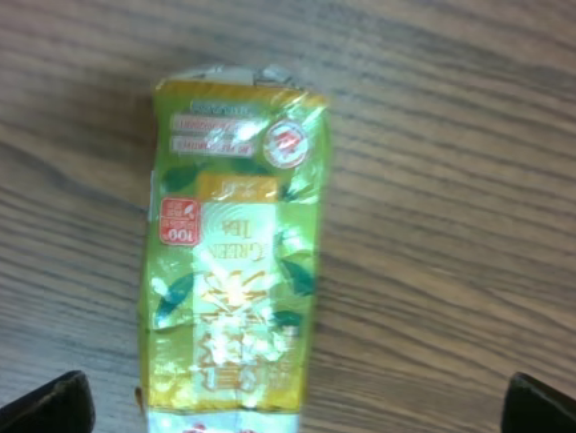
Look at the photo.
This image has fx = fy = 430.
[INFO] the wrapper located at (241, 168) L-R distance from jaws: 0.6 in to the left
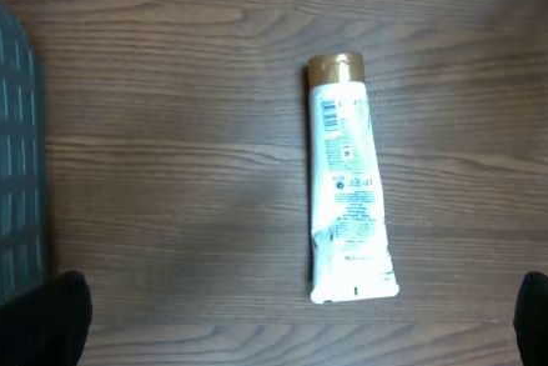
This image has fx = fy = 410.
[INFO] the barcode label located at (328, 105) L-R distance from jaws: 1.1 in to the right
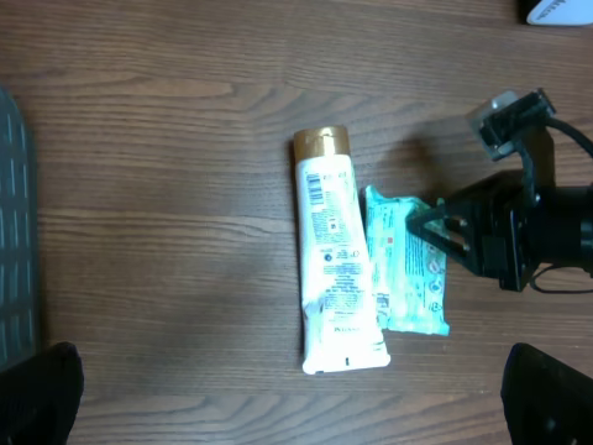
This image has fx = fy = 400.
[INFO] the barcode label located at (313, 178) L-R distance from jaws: 0.9 in to the right
